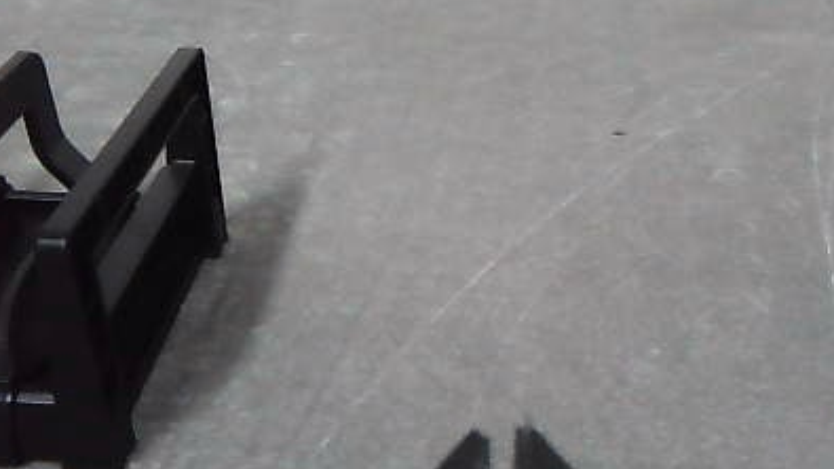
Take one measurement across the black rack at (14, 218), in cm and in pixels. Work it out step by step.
True size ≈ 13.0 cm
Edge pixels: (11, 464), (17, 54)
Size in pixels = √((17 − 11)² + (464 − 54)²) = 410 px
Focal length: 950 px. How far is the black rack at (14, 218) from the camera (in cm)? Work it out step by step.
Distance = focal length × true size ÷ size in pixels = 950 × 13.0 ÷ 410 = 30.1 cm
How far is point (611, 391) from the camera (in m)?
0.31
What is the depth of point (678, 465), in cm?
28.2
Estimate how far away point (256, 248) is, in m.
0.36
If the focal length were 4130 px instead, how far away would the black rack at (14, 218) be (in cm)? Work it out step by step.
Distance = focal length × true size ÷ size in pixels = 4130 × 13.0 ÷ 410 = 131.0 cm
